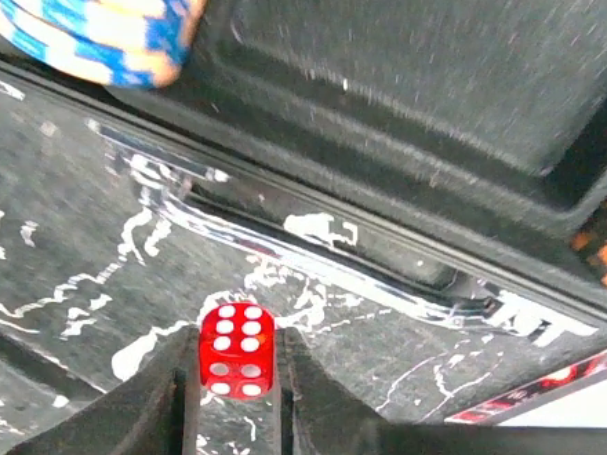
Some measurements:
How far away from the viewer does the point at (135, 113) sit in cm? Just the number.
13
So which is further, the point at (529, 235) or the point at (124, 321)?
point at (124, 321)
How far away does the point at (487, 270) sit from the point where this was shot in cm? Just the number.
15
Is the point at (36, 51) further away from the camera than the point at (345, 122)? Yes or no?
No.
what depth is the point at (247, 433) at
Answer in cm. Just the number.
23
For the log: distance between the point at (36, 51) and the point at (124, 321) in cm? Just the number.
11
